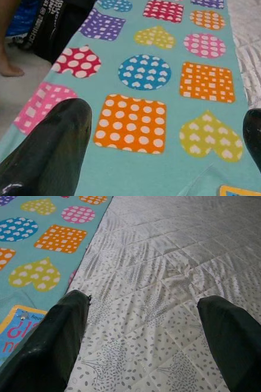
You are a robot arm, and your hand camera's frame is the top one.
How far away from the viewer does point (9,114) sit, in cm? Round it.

101cm

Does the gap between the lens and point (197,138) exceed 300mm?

Yes

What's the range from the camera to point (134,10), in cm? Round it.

83cm

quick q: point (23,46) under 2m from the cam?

Yes

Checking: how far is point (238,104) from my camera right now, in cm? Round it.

54cm

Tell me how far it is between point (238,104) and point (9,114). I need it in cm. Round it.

87cm

